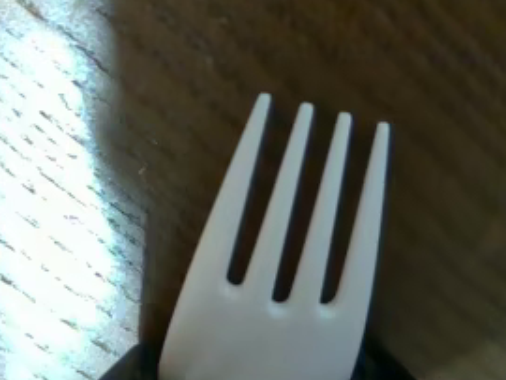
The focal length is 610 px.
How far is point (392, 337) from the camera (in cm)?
9.2
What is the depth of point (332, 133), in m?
0.077
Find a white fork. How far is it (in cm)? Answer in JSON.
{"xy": [259, 354], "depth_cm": 8.5}
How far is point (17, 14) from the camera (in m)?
0.072
